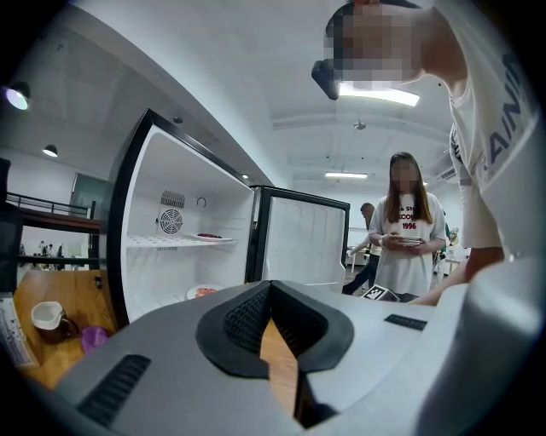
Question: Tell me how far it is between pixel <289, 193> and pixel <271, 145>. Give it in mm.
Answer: That's roughly 2758 mm.

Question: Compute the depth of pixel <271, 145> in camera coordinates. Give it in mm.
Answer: Maybe 2739 mm.

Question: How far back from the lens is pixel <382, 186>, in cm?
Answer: Maybe 388.9 cm.

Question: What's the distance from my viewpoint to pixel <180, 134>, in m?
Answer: Roughly 0.186 m.

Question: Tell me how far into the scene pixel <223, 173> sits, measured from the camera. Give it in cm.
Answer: The depth is 32.0 cm.

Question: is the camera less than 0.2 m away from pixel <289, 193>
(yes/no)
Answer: No

